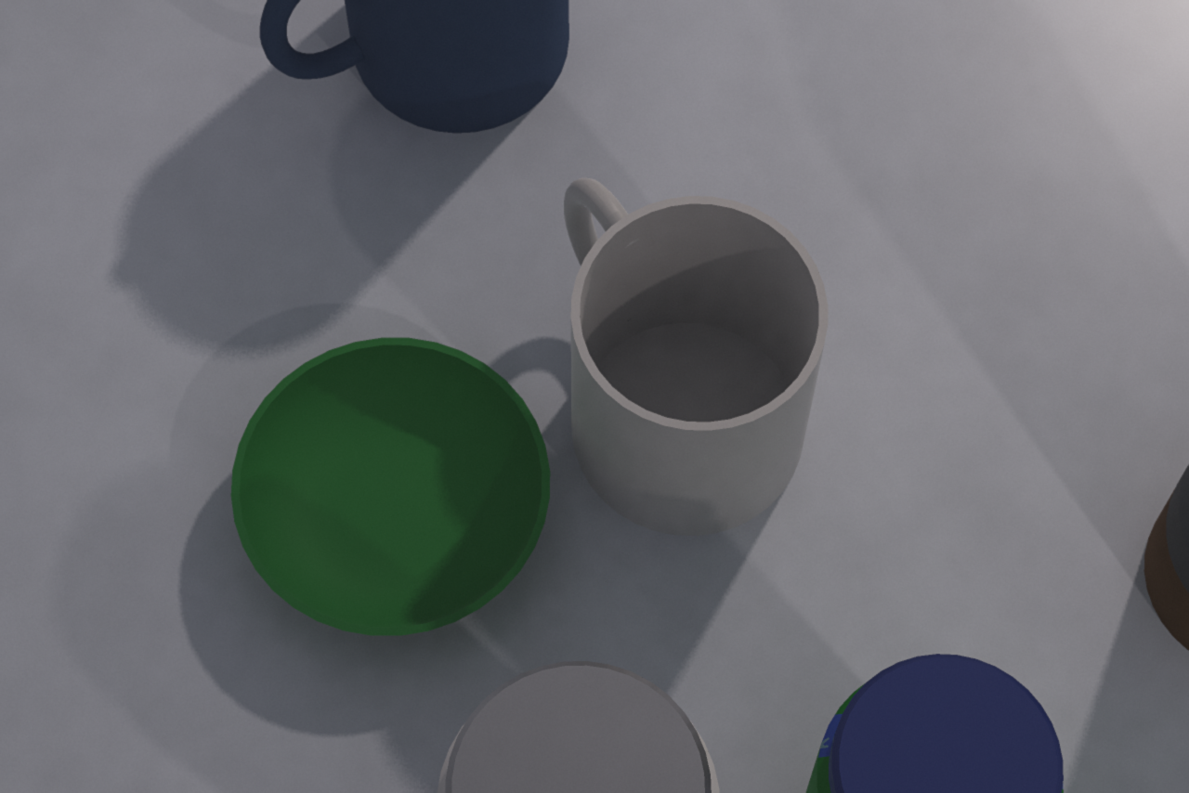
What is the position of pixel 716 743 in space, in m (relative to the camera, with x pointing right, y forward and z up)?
(0.043, 0.954, -0.122)

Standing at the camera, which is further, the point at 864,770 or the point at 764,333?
the point at 764,333

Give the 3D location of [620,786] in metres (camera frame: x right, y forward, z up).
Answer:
(0.008, 0.798, -0.115)

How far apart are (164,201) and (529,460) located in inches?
7.15

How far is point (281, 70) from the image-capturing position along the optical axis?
1007 millimetres

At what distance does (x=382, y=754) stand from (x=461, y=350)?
157 millimetres

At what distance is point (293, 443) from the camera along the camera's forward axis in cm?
98.4

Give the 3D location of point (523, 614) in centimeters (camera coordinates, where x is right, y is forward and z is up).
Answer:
(-2.6, 97.2, -7.8)

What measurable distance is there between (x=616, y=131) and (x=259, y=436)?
189mm

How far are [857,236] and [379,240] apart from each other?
0.18 metres

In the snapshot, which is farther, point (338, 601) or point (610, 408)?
point (338, 601)

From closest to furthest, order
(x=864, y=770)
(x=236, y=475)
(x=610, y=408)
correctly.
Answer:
(x=864, y=770) < (x=610, y=408) < (x=236, y=475)

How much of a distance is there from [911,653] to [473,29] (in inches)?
10.79

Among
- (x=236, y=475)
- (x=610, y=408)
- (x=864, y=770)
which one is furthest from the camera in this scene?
(x=236, y=475)

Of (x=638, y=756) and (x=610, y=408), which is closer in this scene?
(x=638, y=756)

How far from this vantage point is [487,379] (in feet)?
3.21

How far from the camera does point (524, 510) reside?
3.182 feet

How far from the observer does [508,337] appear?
1013 millimetres

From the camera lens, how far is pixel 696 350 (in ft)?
3.30

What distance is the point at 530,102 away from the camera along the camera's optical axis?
1.04 metres

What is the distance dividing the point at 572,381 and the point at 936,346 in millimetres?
153

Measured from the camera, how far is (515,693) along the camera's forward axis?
0.81 meters

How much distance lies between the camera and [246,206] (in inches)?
40.68
